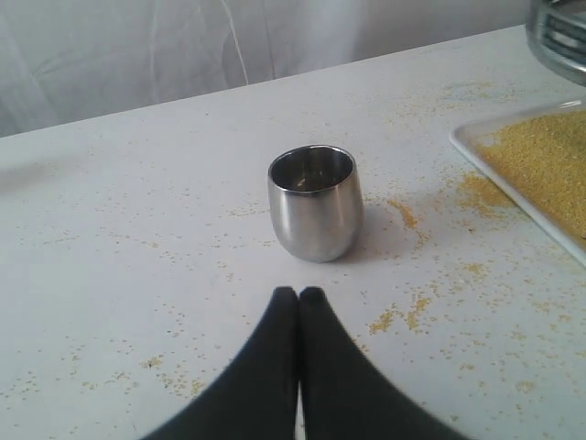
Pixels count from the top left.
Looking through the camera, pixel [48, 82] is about 703 mm away.
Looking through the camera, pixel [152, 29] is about 685 mm away.
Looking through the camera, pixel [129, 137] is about 592 mm away.
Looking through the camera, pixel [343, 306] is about 315 mm away.
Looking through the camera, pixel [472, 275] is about 324 mm away.
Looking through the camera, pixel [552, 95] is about 537 mm away.
